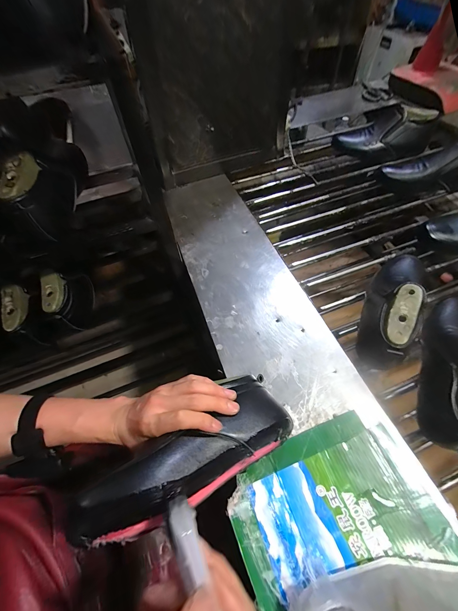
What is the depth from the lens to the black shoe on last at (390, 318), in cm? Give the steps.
Edge pixels: (407, 254), (378, 369)
Real size across the line of sight ≈ 22.4 cm
Apparent size = sqrt((407 - 378)^2 + (369 - 254)^2) = 119 px
Focal length ≈ 260 px
Depth = focal length * real size / apparent size = 260 * 22.4 / 119 = 48.9 cm
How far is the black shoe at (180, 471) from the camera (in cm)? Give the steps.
Edge pixels: (74, 545), (271, 395)
Real size across the line of sight ≈ 29.1 cm
Apparent size = sqrt((271 - 74)^2 + (545 - 395)^2) = 248 px
Depth = focal length * real size / apparent size = 260 * 29.1 / 248 = 30.5 cm
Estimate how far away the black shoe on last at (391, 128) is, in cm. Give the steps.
Edge pixels: (332, 146), (440, 115)
Real size across the line of sight ≈ 35.8 cm
Apparent size = sqrt((440 - 332)^2 + (146 - 115)^2) = 112 px
Depth = focal length * real size / apparent size = 260 * 35.8 / 112 = 83.1 cm
